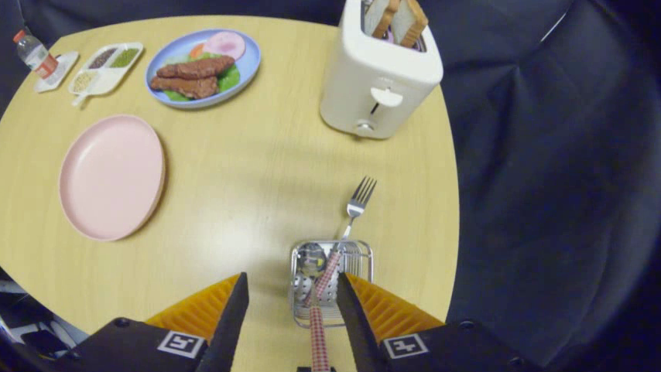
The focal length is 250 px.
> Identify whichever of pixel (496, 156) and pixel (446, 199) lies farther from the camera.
Pixel (496, 156).
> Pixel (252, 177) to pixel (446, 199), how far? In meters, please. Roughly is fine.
~0.31 metres.
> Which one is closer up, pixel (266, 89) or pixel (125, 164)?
Pixel (125, 164).
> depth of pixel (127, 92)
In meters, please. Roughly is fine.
~0.30 metres.
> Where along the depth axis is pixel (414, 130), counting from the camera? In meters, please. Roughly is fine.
~0.41 metres.
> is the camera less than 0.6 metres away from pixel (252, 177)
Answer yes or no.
Yes.
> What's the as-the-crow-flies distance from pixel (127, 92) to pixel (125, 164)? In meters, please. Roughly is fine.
~0.17 metres.
